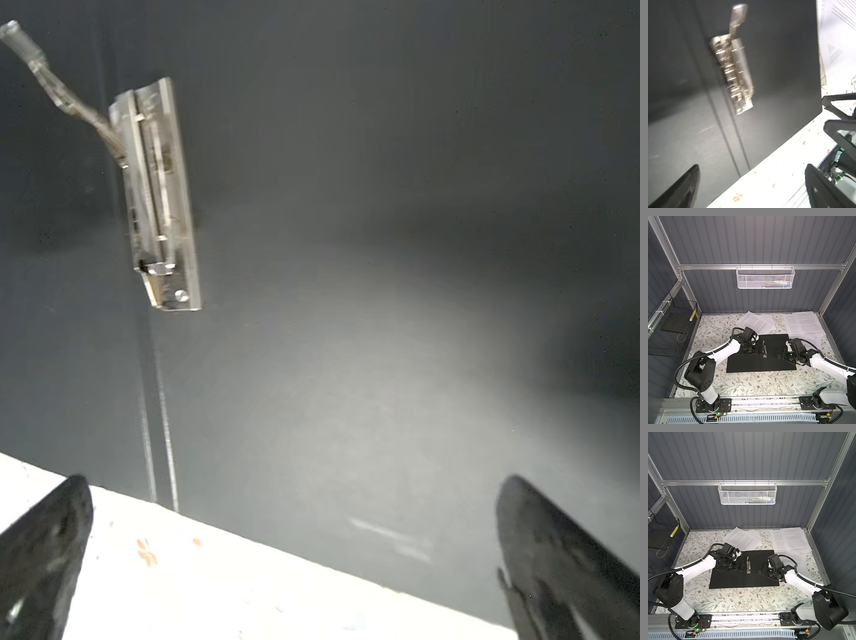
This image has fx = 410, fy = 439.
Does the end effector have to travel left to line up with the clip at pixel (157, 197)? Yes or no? Yes.
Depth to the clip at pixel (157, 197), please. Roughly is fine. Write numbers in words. Twenty centimetres.
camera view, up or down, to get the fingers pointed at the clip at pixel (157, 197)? Up.
